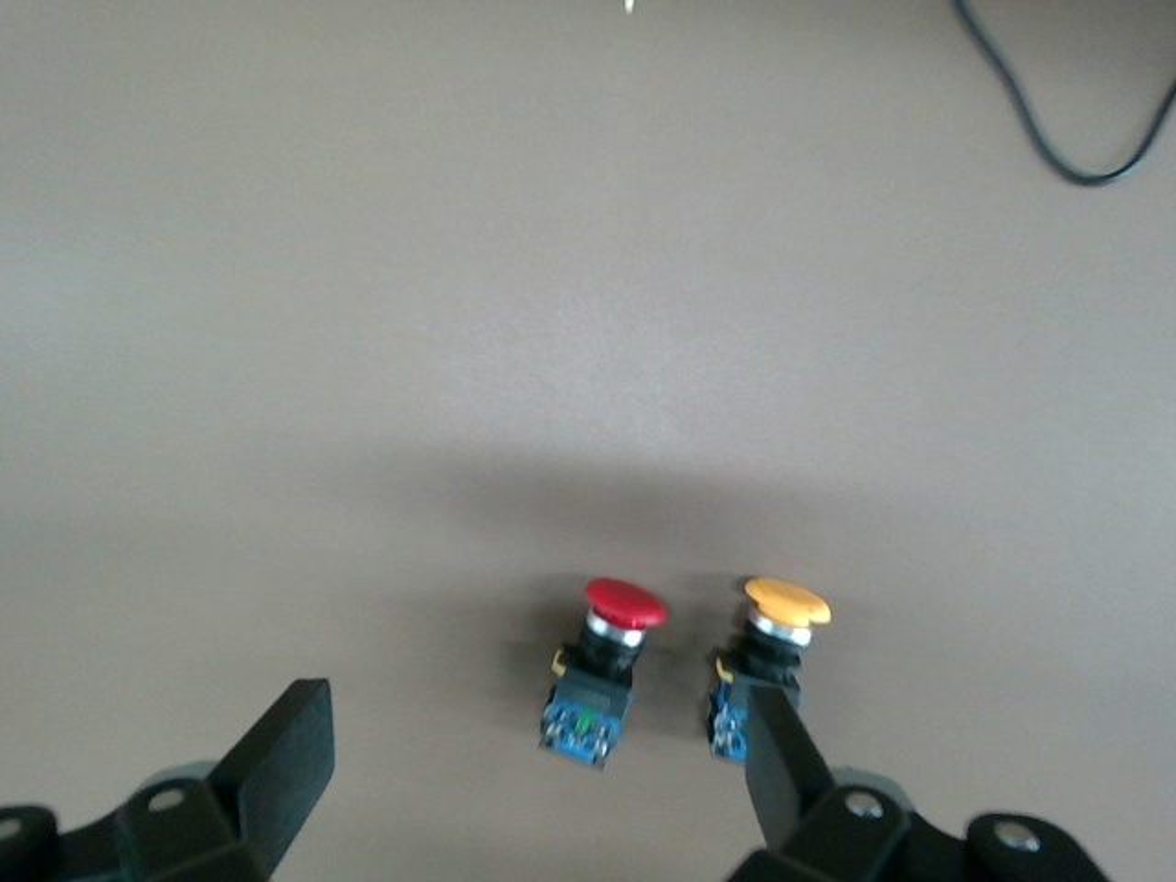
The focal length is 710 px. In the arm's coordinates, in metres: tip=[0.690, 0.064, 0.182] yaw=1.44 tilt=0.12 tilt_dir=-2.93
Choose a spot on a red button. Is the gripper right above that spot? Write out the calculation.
Red button: pixel (618, 601)
Going straight down, the gripper lands at: (582, 566)
Offset right in the image ≈ 0.018 m
Offset up in the image ≈ -0.011 m
Image right, in the arm's axes = (cos(yaw), sin(yaw)) = (cos(1.44), sin(1.44)) = (0.130, 0.991)
Image up, in the arm's axes = (-sin(yaw), cos(yaw)) = (-0.991, 0.130)
Move = offset right × image right + offset up × image up = 0.018 × (0.130, 0.991) + (-0.011) × (-0.991, 0.130) = (0.013, 0.016) m
Goal = tip + move = (0.690, 0.064) + (0.013, 0.016) = (0.703, 0.080) m
Length of the move = √(0.013² + 0.016²) = 0.021 m
Lined up (within 0.02 m)? 0.021 ≥ 0.02, so no
